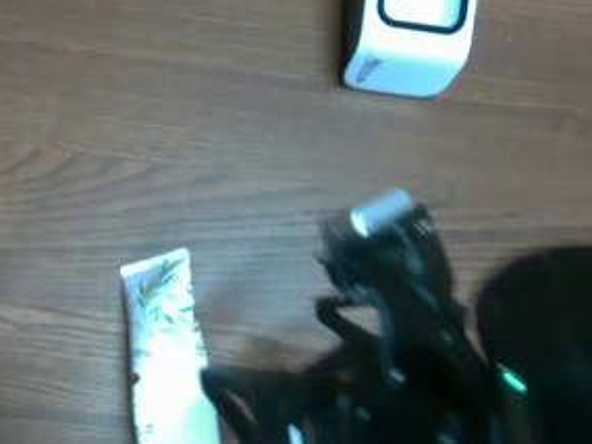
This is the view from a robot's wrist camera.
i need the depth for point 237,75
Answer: 22.1 in
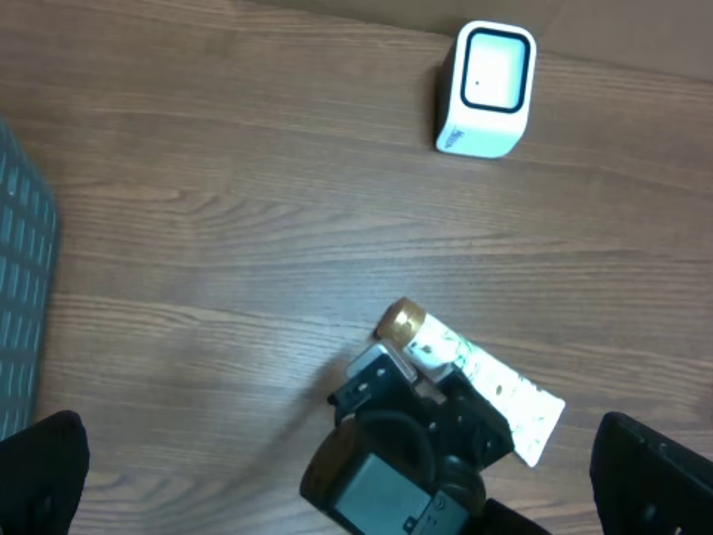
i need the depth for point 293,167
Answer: 21.2 in
